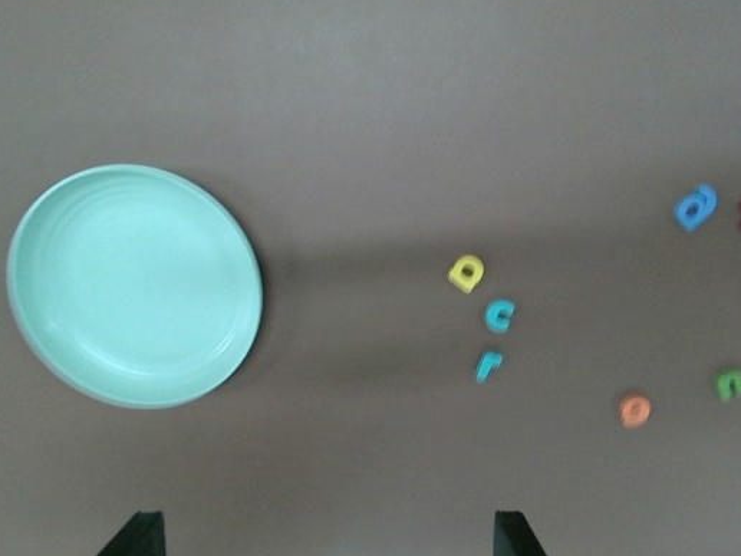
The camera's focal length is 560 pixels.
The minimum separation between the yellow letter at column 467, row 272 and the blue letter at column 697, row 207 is 16.1 cm.
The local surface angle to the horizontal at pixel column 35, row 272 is 32°.
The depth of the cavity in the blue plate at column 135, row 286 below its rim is 2.0 cm.
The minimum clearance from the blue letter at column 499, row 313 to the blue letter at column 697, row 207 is 14.7 cm.
